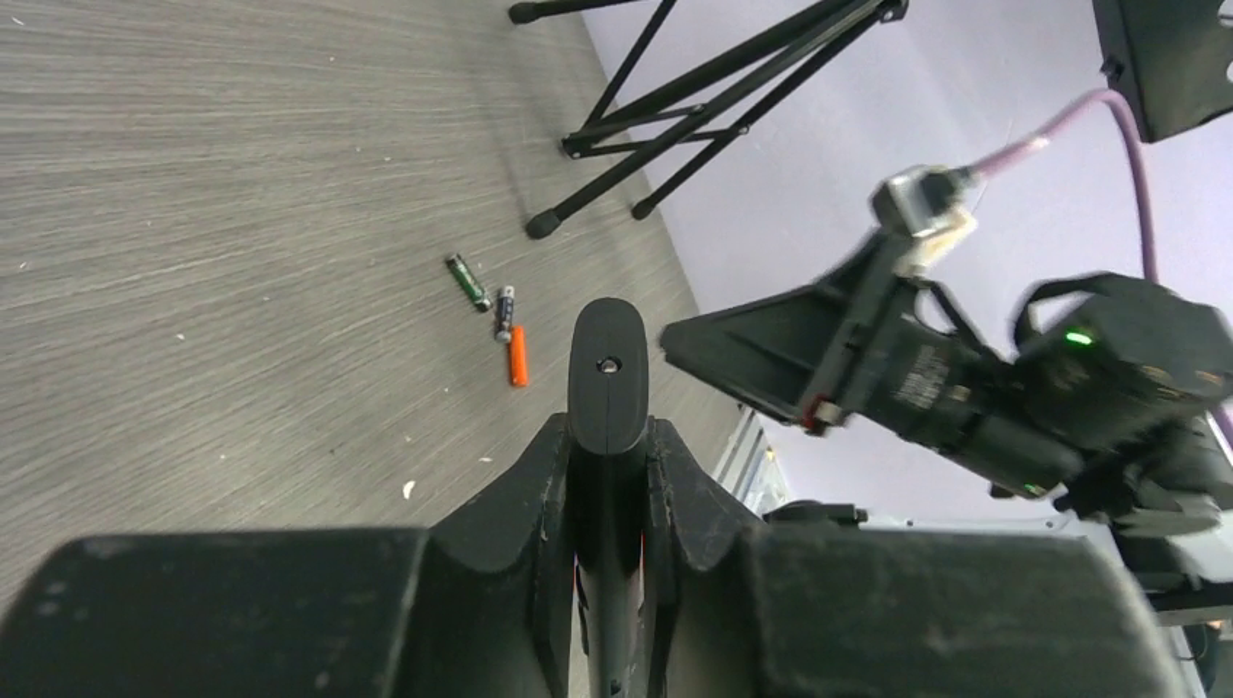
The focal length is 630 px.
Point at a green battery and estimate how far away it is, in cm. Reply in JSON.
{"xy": [460, 269], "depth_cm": 41.5}
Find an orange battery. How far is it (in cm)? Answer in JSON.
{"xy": [519, 374], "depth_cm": 43.5}
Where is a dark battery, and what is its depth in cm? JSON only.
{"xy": [506, 290], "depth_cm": 45.0}
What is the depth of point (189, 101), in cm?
29.2
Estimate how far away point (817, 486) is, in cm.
85.7
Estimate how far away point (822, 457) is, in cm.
84.1
